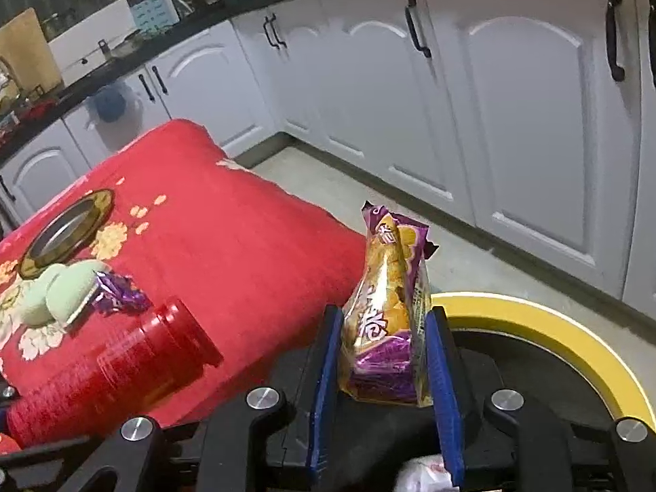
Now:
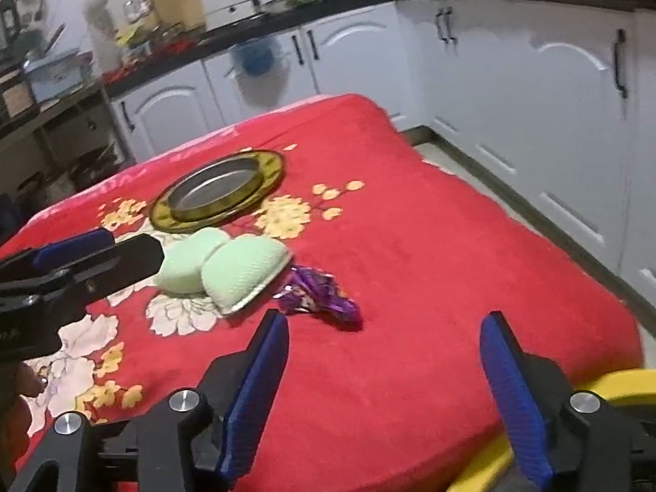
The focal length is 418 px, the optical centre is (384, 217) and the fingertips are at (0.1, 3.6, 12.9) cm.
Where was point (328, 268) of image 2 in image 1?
[133, 272]
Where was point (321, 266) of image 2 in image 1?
[128, 272]
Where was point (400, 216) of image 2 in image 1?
[190, 215]
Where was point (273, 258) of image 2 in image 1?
[93, 275]
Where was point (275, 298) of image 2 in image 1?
[95, 306]
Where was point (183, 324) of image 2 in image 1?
[42, 346]
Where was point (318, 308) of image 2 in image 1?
[122, 304]
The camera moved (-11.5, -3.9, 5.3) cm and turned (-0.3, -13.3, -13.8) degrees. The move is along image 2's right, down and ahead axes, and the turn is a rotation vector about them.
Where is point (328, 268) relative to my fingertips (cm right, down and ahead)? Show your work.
Same point in image 1: (133, 272)
Lens distortion: too large to triangulate
Depth ≈ 35.0 cm
Right of the camera = (x − centre x) × depth / focal length = (328 − 384) × 35.0 / 418 = -4.7 cm
Down from the camera = (y − centre y) × depth / focal length = (268 − 217) × 35.0 / 418 = 4.3 cm
From the fingertips = (right, down, depth) − fingertips = (-4.7, 4.3, 35.0) − (0.1, 3.6, 12.9) = (-4.8, 0.7, 22.1) cm
Is that point where the fingertips would close? no
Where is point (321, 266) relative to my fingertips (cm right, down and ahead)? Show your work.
Same point in image 1: (128, 272)
Lens distortion: too large to triangulate
Depth ≈ 35.6 cm
Right of the camera = (x − centre x) × depth / focal length = (321 − 384) × 35.6 / 418 = -5.4 cm
Down from the camera = (y − centre y) × depth / focal length = (266 − 217) × 35.6 / 418 = 4.2 cm
From the fingertips = (right, down, depth) − fingertips = (-5.4, 4.2, 35.6) − (0.1, 3.6, 12.9) = (-5.5, 0.6, 22.7) cm
Is that point where the fingertips would close? no
